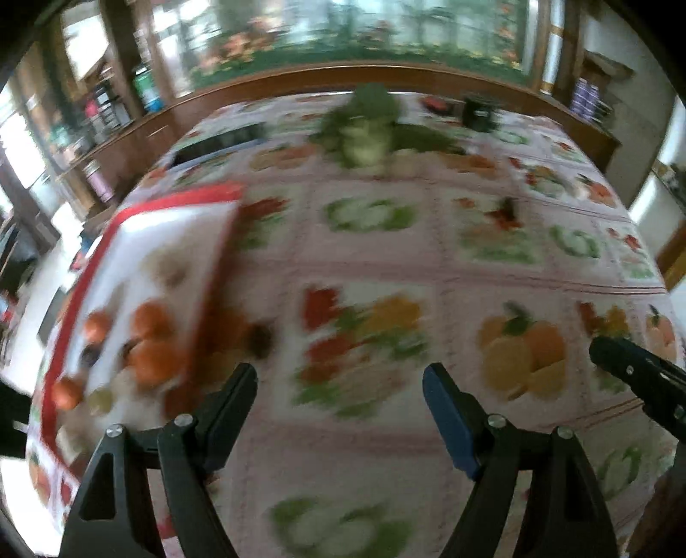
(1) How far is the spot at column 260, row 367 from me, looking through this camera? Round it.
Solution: The depth is 6 inches.
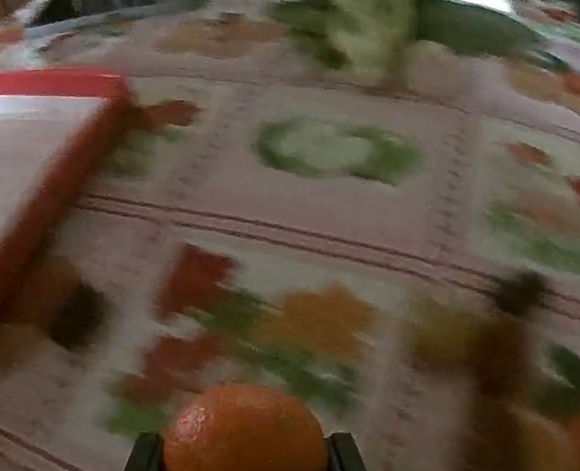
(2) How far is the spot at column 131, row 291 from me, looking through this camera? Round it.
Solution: The depth is 8 inches.
